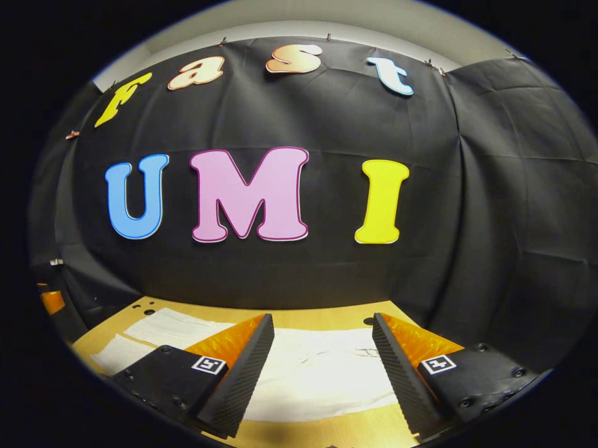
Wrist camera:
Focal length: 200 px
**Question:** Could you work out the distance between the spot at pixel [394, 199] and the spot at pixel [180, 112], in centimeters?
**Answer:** approx. 82.6 centimeters

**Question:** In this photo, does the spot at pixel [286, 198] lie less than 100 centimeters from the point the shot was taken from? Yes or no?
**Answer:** yes

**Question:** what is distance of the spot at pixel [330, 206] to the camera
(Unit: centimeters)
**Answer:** approx. 59.6 centimeters

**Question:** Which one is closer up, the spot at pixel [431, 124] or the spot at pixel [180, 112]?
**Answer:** the spot at pixel [180, 112]

